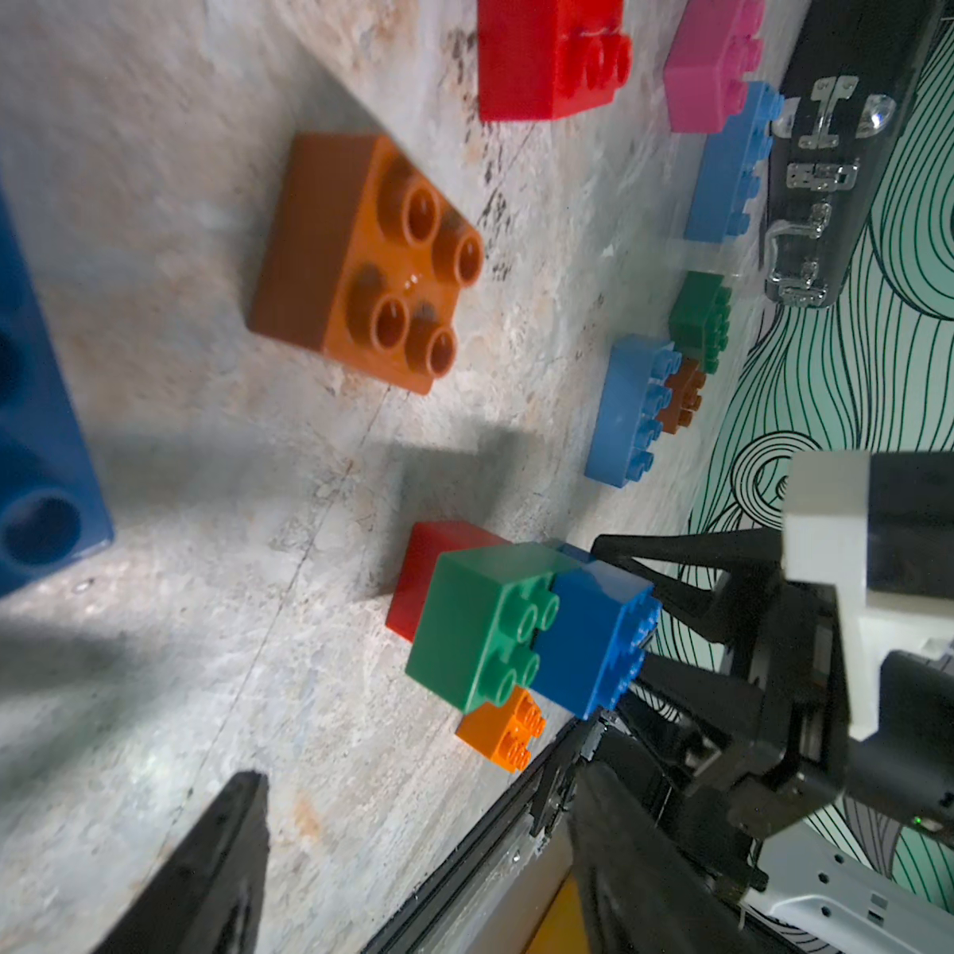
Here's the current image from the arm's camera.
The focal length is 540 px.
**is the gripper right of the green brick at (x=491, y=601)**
No

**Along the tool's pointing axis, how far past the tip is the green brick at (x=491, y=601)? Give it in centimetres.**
Something like 4.0 centimetres.

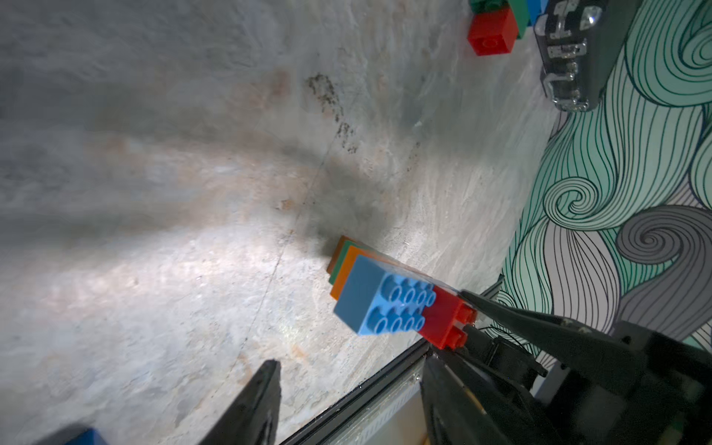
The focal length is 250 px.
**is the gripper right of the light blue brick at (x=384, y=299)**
No

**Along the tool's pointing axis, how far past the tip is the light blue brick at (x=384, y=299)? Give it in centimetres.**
Something like 3.2 centimetres.

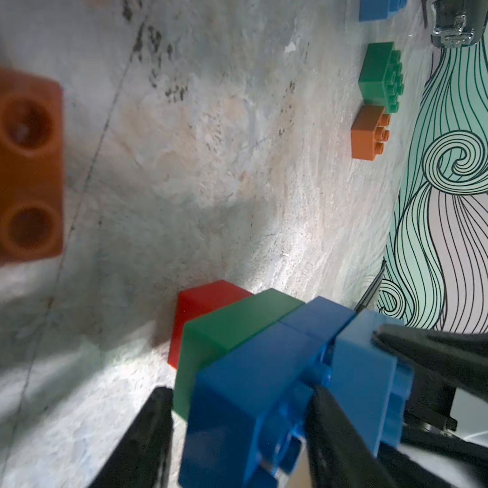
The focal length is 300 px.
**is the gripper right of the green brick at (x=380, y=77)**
No

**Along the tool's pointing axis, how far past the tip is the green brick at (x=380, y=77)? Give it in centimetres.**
Something like 20.4 centimetres.

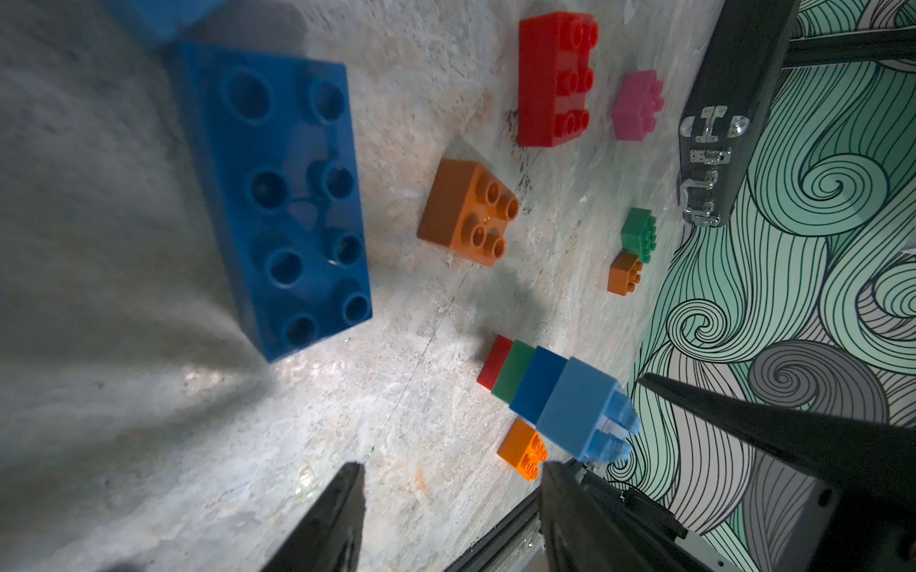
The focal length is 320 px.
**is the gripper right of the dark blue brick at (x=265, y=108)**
Yes

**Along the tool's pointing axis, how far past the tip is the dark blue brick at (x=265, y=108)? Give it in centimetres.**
Something like 1.0 centimetres.

